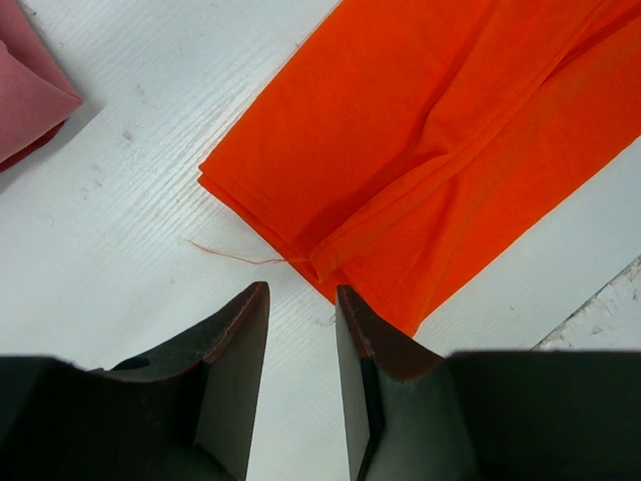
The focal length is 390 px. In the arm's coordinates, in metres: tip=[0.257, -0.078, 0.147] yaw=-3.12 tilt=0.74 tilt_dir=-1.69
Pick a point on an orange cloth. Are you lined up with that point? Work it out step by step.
Orange cloth: at (426, 127)
Where the gripper would land if lowered vertically: (287, 243)
Gap right in the picture: about 0.092 m
Gap up in the picture: about 0.077 m
Picture right, in the arm's axes = (cos(yaw), sin(yaw)) = (cos(-3.12), sin(-3.12)) = (-1.000, -0.022)
Picture up, in the arm's axes = (-sin(yaw), cos(yaw)) = (0.022, -1.000)
Move = gap right * picture right + gap up * picture up = 0.092 * (-1.000, -0.022) + 0.077 * (0.022, -1.000) = (-0.090, -0.079) m
Target = tip + move = (0.257, -0.078) + (-0.090, -0.079) = (0.167, -0.157) m
Distance to move = sqrt((-0.090)^2 + (-0.079)^2) = 0.120 m
Lined up (within 0.02 m)? 0.120 >= 0.02, so no
